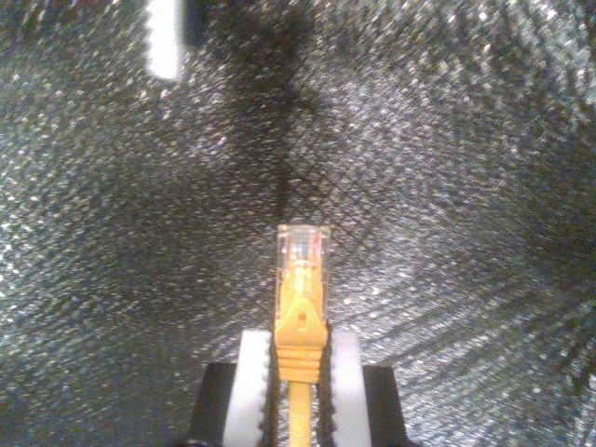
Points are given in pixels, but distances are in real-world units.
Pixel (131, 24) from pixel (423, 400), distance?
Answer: about 29.3 centimeters
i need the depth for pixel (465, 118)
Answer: about 35.1 centimeters
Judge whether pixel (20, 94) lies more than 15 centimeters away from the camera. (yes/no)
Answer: yes
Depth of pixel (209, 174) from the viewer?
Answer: about 35.4 centimeters
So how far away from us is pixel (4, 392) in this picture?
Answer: about 36.4 centimeters
